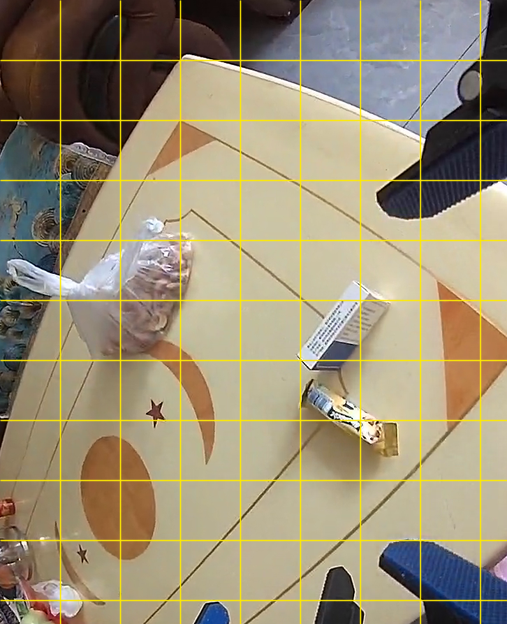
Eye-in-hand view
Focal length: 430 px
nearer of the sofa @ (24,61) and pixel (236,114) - Pixel (236,114)
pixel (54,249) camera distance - 106.9 centimeters
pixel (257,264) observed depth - 49.3 centimeters
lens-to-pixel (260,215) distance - 50.2 centimeters
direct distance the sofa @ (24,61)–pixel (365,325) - 107.4 centimeters
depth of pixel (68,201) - 101.5 centimeters
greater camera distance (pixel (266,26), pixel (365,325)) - Pixel (266,26)
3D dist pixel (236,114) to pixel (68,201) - 64.7 centimeters
